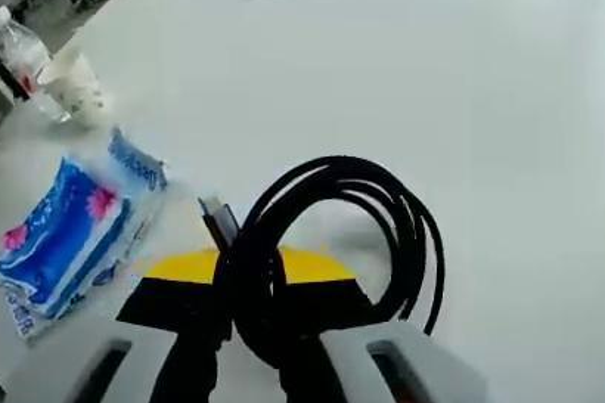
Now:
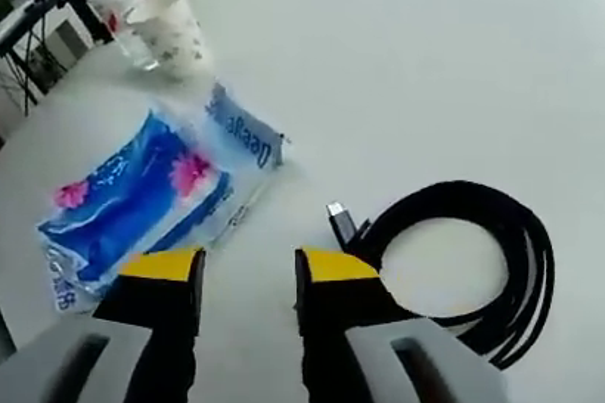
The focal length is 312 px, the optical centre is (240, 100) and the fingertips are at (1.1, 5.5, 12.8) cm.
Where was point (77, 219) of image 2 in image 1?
[21, 254]
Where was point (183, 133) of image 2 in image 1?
[90, 171]
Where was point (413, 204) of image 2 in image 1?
[294, 194]
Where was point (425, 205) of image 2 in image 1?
[305, 193]
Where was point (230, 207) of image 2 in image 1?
[134, 225]
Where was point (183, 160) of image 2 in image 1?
[95, 194]
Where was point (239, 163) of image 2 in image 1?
[136, 189]
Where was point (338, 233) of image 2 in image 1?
[216, 231]
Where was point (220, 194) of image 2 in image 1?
[125, 216]
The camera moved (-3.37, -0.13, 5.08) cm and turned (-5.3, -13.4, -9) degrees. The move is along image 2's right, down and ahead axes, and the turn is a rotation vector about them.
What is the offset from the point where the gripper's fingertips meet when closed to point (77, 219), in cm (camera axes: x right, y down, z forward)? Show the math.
Match in image 1: (21, 254)
Lens distortion: too large to triangulate
Depth by eye ≈ 18.3 cm
Right of the camera ≈ -11.2 cm
Down from the camera ≈ 8.1 cm
From the fingertips = (right, down, depth) − fingertips = (-11.2, 8.1, 18.3) − (1.1, 5.5, 12.8) = (-12.3, 2.6, 5.5) cm
Between the fingers? no
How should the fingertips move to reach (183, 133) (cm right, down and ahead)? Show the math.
Match in image 1: (90, 171)
Lens distortion: too large to triangulate
Depth by eye ≈ 21.4 cm
Right of the camera = (x − centre x) × depth ÷ focal length = (183 − 240) × 21.4 ÷ 312 = -3.9 cm
Down from the camera = (y − centre y) × depth ÷ focal length = (133 − 100) × 21.4 ÷ 312 = 2.3 cm
From the fingertips = (right, down, depth) − fingertips = (-3.9, 2.3, 21.4) − (1.1, 5.5, 12.8) = (-5.0, -3.2, 8.6) cm
Between the fingers? no
